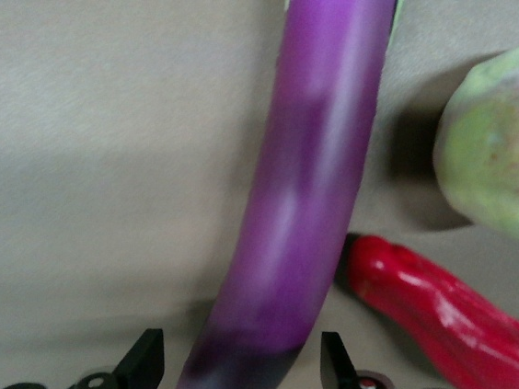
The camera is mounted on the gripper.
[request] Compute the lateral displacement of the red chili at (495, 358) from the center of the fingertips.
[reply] Maybe 0.103m right.
